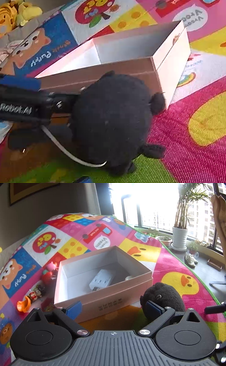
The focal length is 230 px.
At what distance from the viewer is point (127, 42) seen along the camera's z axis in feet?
1.485

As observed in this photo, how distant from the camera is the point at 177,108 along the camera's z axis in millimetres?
258

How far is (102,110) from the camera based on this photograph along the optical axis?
163mm

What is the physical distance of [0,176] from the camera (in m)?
0.265

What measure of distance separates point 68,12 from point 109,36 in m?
0.306

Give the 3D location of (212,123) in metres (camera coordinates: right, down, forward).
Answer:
(0.099, 0.031, 0.212)

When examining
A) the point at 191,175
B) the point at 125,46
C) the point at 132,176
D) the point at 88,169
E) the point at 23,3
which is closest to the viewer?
the point at 191,175

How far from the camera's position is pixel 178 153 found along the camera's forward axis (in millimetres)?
192

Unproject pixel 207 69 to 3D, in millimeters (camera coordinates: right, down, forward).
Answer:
(138, -36, 320)

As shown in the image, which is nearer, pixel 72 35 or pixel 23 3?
pixel 72 35

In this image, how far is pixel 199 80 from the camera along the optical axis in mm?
297

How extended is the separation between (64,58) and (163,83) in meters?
0.213

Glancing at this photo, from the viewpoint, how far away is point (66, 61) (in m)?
0.404

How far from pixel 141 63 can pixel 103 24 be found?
39.1 centimetres

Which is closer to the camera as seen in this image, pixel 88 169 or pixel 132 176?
pixel 132 176

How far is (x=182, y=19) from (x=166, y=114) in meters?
0.353

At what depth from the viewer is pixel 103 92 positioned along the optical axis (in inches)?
6.69

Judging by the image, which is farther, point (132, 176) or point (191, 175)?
point (132, 176)

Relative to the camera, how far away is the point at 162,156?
0.192 meters

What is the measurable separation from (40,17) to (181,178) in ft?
4.900

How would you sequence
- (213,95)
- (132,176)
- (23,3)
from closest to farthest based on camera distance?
1. (132,176)
2. (213,95)
3. (23,3)

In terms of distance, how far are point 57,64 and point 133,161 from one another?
9.53 inches

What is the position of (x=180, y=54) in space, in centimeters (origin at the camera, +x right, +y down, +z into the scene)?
(10.0, -5.7, 33.6)
